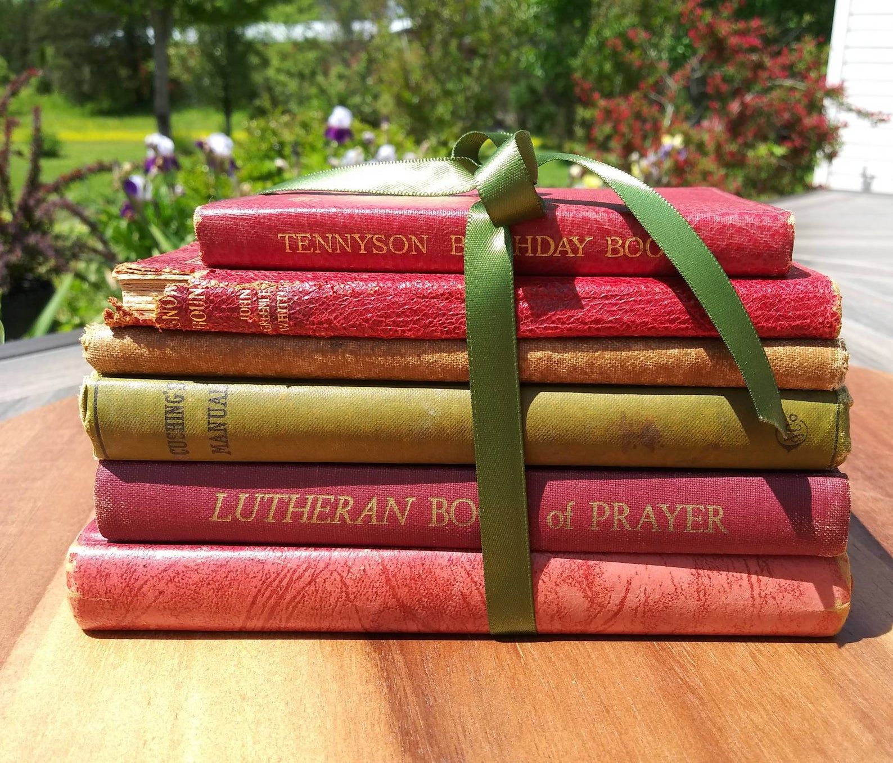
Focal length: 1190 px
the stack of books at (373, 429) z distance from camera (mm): 239
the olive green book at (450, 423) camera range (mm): 239
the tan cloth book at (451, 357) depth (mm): 237
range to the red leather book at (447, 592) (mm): 245
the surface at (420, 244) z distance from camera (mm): 242
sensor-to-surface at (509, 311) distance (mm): 232
